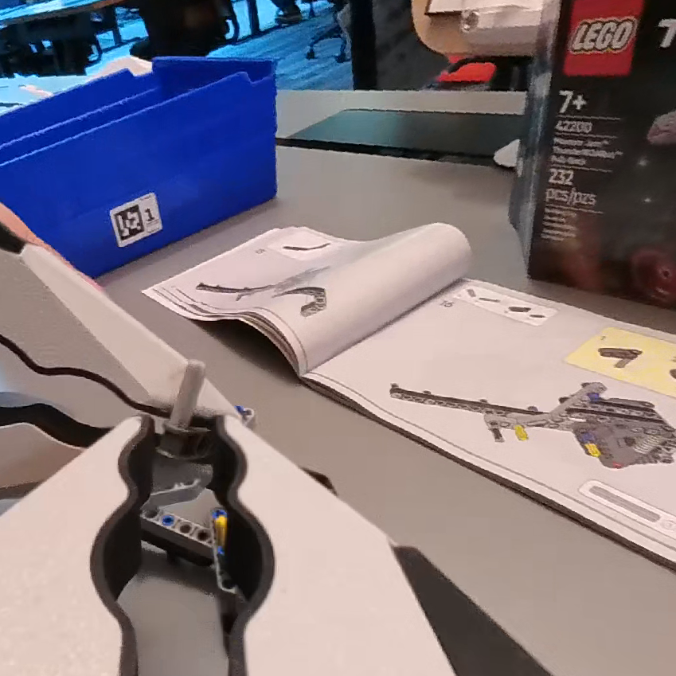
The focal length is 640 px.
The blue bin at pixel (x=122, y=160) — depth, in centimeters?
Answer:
48.6 centimeters
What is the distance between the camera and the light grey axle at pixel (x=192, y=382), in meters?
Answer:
0.147 meters
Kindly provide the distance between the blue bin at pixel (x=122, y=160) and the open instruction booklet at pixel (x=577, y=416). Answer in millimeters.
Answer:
358 millimeters
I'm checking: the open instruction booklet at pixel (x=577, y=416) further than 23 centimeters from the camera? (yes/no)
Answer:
Yes
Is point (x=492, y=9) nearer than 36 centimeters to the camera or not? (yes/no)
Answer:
No
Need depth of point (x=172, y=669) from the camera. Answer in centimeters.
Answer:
19.9 centimeters
